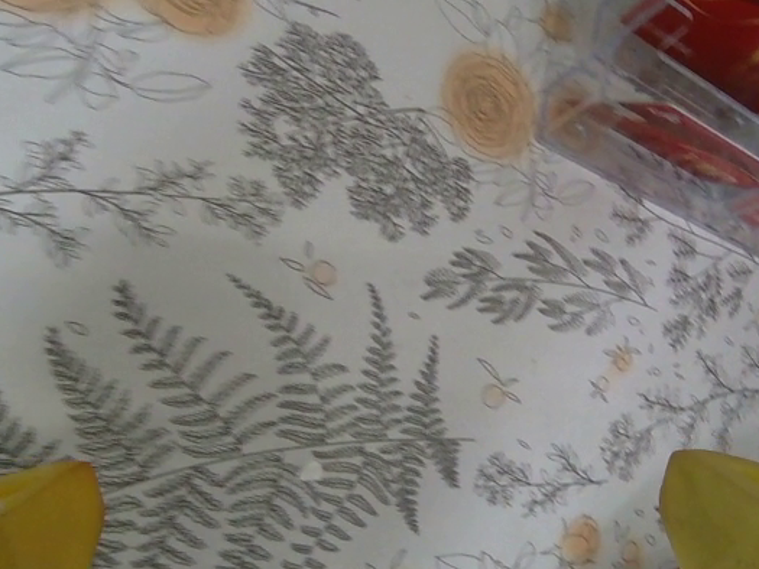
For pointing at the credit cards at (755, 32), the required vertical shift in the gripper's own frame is up.
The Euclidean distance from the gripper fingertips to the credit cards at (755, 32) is 21.2 centimetres.
